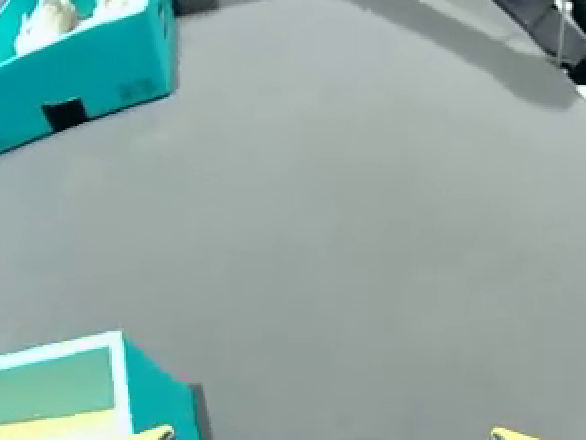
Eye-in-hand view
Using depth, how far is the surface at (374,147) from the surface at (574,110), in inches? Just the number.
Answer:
13.1
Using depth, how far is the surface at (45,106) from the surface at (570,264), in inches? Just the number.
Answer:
26.5
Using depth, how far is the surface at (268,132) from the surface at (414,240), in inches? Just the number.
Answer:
8.5
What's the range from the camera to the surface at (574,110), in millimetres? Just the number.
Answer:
524
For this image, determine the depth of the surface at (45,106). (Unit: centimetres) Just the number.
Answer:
50.5
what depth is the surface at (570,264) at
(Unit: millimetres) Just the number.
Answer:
380
